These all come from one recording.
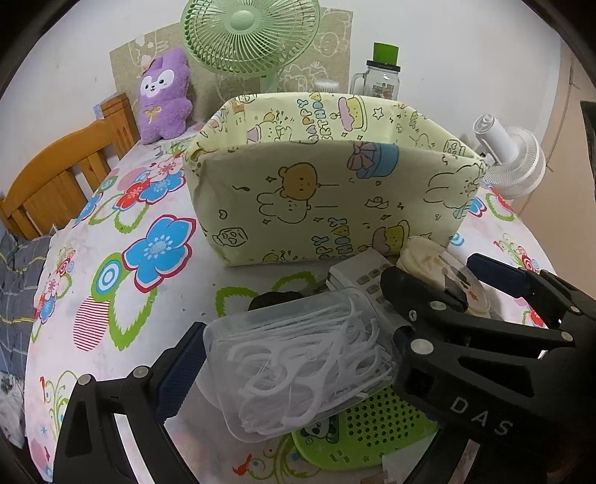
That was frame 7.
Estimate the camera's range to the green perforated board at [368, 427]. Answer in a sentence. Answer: The z-distance from the camera to the green perforated board at [368, 427] is 0.102 metres.
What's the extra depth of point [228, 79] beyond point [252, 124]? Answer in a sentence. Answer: The depth gap between point [252, 124] and the farther point [228, 79] is 0.180 metres.
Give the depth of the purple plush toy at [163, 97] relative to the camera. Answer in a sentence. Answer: The distance from the camera to the purple plush toy at [163, 97] is 0.320 metres.
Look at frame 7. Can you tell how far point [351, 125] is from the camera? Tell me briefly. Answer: Point [351, 125] lies at roughly 0.226 metres from the camera.
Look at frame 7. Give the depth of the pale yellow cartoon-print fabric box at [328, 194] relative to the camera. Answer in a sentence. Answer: In camera coordinates, the pale yellow cartoon-print fabric box at [328, 194] has a depth of 0.125 metres.
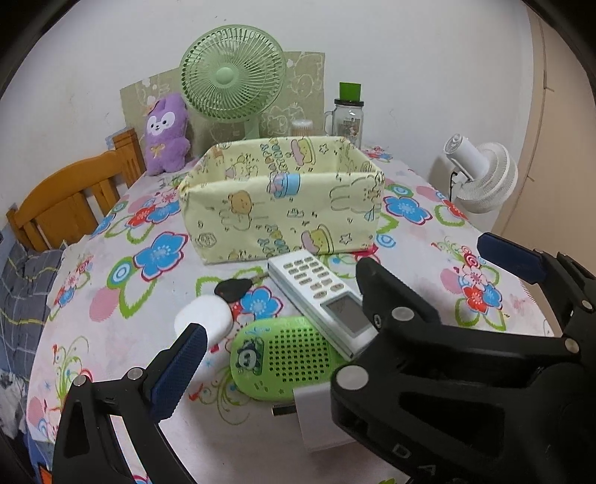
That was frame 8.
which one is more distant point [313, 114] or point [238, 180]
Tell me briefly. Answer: For point [313, 114] versus point [238, 180], the deeper object is point [313, 114].
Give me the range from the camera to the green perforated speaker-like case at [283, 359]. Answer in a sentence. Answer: The camera is separated from the green perforated speaker-like case at [283, 359] by 0.166 metres.
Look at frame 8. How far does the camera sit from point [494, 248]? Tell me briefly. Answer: Measured from the camera, point [494, 248] is 0.113 metres away.
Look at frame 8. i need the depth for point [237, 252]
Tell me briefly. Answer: The camera is separated from point [237, 252] by 0.245 metres.
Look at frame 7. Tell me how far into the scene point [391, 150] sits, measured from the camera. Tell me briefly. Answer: From the lens, point [391, 150] is about 0.105 metres away.
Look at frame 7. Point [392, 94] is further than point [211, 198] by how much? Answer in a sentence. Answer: Compared with point [211, 198], point [392, 94] is farther from the lens by 0.238 metres.
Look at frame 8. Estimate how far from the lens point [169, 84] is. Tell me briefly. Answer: Point [169, 84] sits 0.414 metres from the camera.
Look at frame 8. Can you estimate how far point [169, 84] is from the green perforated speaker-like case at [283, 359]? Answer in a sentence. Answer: The green perforated speaker-like case at [283, 359] and point [169, 84] are 0.709 metres apart.
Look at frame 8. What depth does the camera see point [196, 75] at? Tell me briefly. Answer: In camera coordinates, point [196, 75] has a depth of 0.295 metres.
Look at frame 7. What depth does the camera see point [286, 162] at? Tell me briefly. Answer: The depth of point [286, 162] is 0.105 metres.
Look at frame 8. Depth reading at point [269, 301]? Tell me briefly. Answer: Point [269, 301] appears at a camera distance of 0.217 metres.
